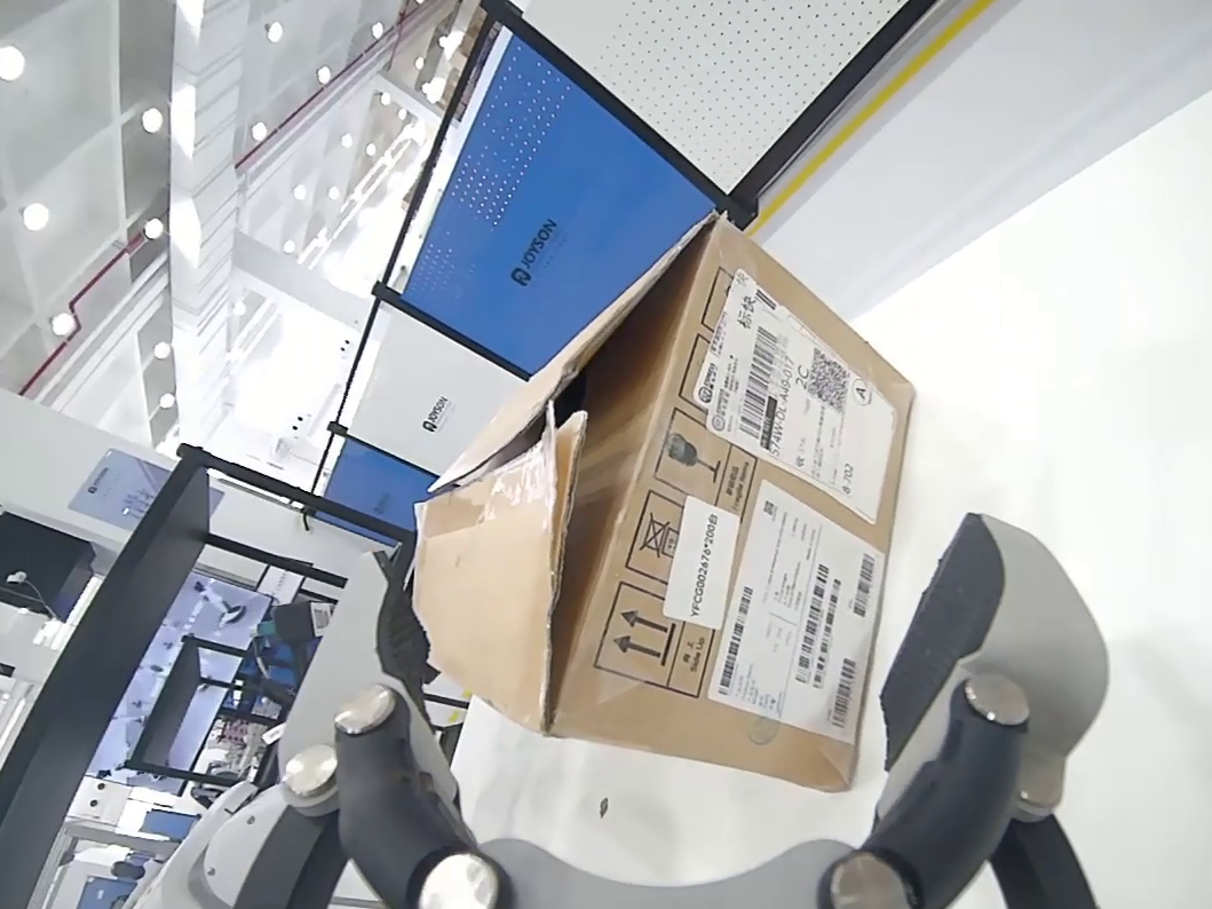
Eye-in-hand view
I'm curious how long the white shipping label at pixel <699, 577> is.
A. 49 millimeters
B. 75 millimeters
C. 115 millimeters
A.
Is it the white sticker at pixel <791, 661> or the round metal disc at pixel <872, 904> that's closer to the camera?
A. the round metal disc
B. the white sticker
A.
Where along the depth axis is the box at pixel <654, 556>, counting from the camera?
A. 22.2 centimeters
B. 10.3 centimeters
A.
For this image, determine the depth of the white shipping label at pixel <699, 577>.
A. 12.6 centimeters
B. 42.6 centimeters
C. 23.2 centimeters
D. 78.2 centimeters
C.
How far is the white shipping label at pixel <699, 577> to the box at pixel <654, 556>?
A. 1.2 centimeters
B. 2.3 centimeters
B.
